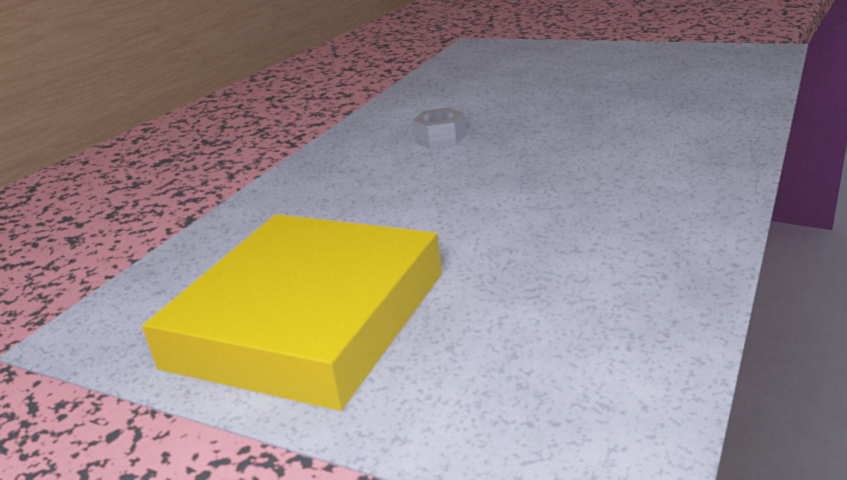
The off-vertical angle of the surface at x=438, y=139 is 0 degrees.
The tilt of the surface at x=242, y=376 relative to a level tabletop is 90 degrees.
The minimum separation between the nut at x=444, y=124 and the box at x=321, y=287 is 18.1 centimeters.
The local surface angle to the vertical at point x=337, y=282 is 90 degrees.
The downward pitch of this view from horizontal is 29 degrees.
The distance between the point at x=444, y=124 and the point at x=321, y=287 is 26.2 centimeters.
